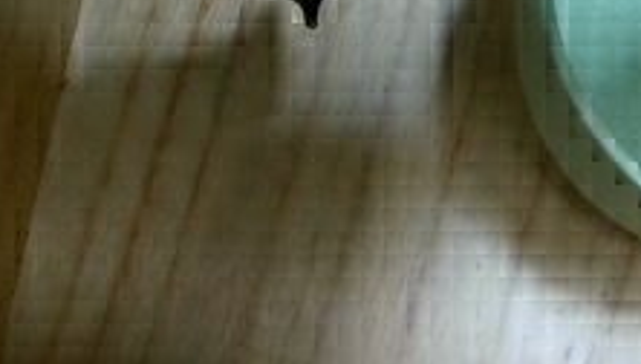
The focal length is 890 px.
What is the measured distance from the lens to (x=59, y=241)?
0.205m

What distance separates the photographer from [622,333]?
19.9 centimetres

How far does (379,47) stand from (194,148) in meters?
0.050

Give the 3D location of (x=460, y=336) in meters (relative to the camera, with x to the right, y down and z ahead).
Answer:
(0.032, 0.035, 0.200)

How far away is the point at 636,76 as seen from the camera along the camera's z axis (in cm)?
20.7

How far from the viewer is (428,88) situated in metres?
0.210

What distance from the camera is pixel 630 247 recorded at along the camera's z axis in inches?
7.97

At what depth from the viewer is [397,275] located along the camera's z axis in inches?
7.98

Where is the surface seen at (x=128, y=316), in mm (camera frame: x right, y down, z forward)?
(-43, 30, 202)

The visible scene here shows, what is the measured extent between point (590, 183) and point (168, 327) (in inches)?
3.84

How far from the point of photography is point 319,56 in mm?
211

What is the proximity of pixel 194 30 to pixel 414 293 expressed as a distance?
80mm

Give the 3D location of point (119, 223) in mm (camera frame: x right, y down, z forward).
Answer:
(-46, 10, 205)

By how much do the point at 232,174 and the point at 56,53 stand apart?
0.047 metres

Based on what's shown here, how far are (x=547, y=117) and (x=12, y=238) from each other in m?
0.116

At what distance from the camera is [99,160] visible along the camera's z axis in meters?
0.208

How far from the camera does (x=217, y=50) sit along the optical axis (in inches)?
8.33
